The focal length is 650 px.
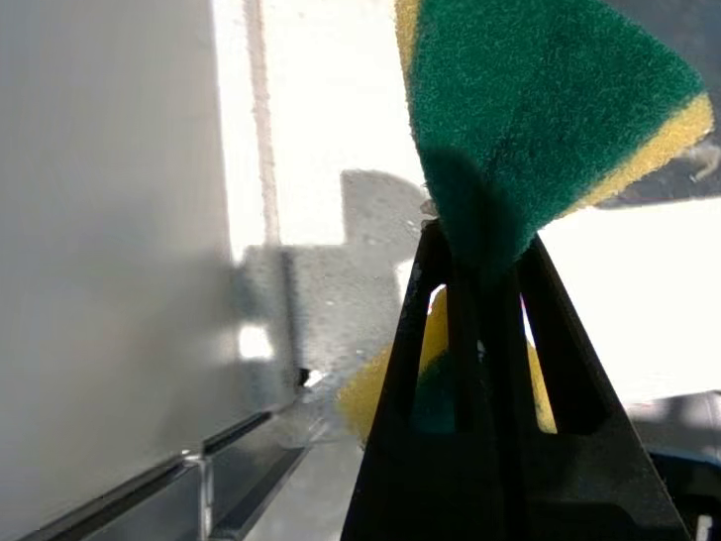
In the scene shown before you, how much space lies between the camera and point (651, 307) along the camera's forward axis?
316mm

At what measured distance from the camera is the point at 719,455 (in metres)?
0.96

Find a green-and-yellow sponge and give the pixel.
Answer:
(538,93)

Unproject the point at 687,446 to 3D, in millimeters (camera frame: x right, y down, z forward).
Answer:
(518, 278, 968)

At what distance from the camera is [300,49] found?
1.142ft

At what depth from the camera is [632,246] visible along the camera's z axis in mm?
320

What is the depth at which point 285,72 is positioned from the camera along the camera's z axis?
13.66 inches

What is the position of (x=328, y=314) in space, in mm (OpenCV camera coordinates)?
(-16, 23, 337)

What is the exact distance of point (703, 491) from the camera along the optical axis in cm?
93.8

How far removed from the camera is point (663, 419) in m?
0.97

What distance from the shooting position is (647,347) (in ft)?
1.03
